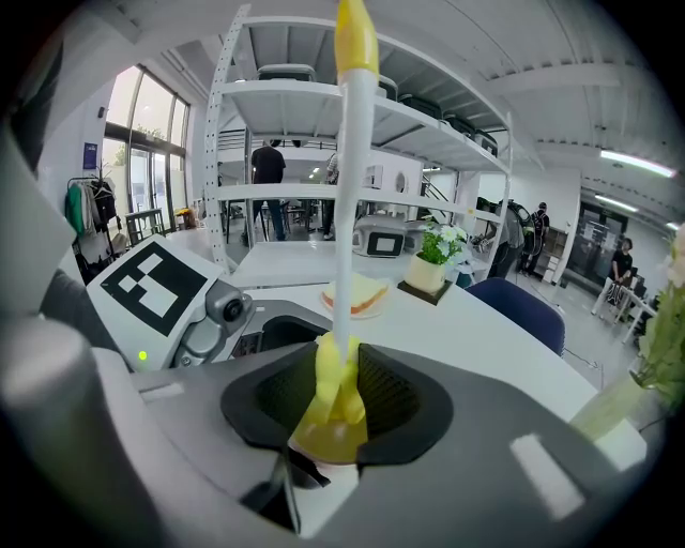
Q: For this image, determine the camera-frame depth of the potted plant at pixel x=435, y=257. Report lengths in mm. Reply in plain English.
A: Along the camera's viewing axis, the potted plant at pixel x=435, y=257 is 341 mm out.
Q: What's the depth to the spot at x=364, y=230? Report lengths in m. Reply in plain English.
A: Looking through the camera, the spot at x=364, y=230 is about 0.925 m away.
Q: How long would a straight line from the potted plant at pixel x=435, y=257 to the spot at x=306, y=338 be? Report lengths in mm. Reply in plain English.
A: As the crow flies, the potted plant at pixel x=435, y=257 to the spot at x=306, y=338 is 327 mm.
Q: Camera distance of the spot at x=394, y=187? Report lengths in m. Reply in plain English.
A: The spot at x=394, y=187 appears at a camera distance of 3.732 m.
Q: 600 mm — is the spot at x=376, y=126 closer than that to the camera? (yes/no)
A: No
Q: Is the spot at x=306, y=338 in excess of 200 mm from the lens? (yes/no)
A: No
